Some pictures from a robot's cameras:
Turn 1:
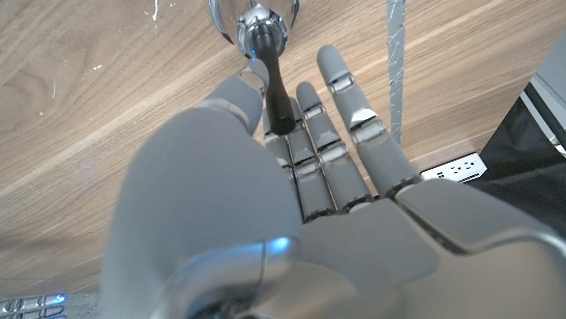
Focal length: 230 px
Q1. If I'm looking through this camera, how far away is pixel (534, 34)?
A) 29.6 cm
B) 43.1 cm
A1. A)

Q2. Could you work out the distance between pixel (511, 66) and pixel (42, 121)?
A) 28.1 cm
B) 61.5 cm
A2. B)

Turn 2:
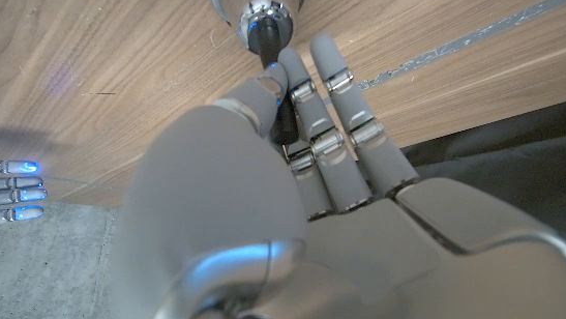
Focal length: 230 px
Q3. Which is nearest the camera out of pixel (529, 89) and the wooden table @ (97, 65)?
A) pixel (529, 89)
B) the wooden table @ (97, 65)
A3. B)

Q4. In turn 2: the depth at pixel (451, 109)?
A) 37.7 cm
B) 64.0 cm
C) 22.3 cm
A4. A)

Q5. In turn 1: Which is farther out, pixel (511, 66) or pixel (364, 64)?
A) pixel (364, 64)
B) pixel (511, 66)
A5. B)

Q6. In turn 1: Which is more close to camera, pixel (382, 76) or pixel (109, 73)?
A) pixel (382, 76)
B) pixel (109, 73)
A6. B)

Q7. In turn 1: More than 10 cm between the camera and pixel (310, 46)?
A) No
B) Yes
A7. B)

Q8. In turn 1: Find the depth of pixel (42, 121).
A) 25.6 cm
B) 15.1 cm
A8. A)

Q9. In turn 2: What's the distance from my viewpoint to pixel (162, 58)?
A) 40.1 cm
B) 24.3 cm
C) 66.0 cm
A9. B)

